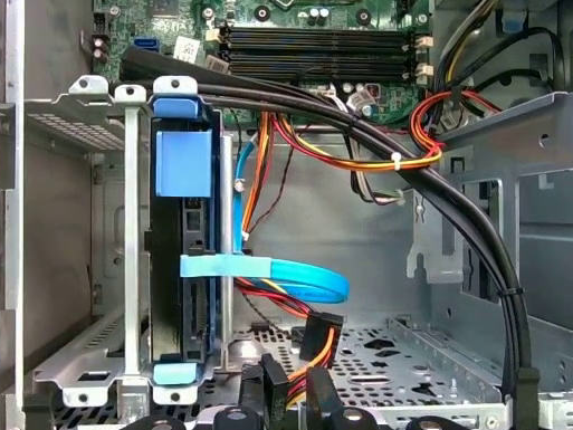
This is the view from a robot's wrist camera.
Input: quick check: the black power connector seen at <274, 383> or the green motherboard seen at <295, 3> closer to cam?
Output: black power connector
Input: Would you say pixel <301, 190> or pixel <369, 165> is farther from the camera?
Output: pixel <301, 190>
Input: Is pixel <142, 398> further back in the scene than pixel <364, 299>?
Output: Nope.
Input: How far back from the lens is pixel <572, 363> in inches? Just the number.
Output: 7.7
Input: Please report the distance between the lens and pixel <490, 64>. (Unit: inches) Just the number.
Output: 13.6
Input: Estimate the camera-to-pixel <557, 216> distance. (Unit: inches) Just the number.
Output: 8.0
